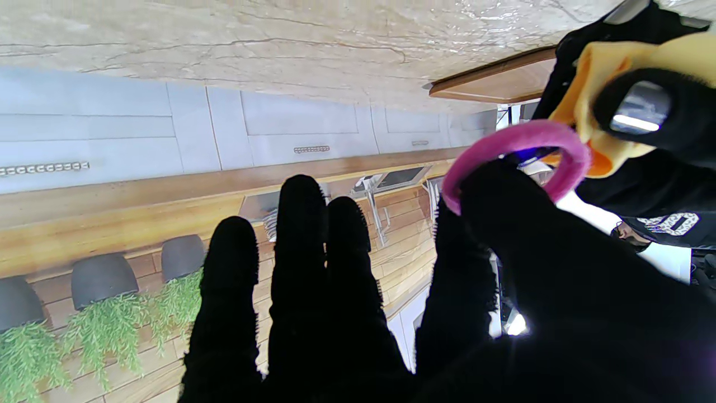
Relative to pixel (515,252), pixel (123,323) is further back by 10.9 inches.
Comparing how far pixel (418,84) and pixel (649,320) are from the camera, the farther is pixel (418,84).
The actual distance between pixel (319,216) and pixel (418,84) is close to 17.8 inches.
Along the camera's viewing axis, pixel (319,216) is 4.2 inches out.
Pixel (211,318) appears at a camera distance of 3.9 inches.
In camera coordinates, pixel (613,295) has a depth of 2.0 inches.
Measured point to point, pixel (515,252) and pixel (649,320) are 0.9 inches apart.
